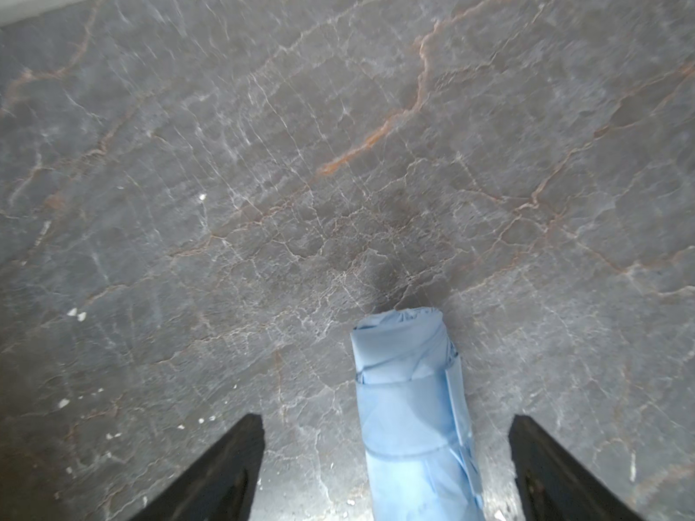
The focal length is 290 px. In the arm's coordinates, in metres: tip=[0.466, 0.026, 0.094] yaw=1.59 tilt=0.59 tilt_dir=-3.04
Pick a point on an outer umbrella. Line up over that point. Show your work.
Outer umbrella: at (425, 482)
Where the gripper would land: (396, 399)
Offset right in the picture ≈ 0.011 m
Offset up in the picture ≈ -0.030 m
Picture right, in the arm's axes = (cos(yaw), sin(yaw)) = (cos(1.59), sin(1.59)) = (-0.019, 1.000)
Picture up, in the arm's axes = (-sin(yaw), cos(yaw)) = (-1.000, -0.019)
Move = offset right × picture right + offset up × picture up = 0.011 × (-0.019, 1.000) + (-0.030) × (-1.000, -0.019) = (0.030, 0.012) m
New position = tip + move = (0.466, 0.026) + (0.030, 0.012) = (0.496, 0.038) m
Length of the move = √(0.030² + 0.012²) = 0.032 m
Lined up to begin with (within 0.02 m)? 0.032 ≥ 0.02, so no
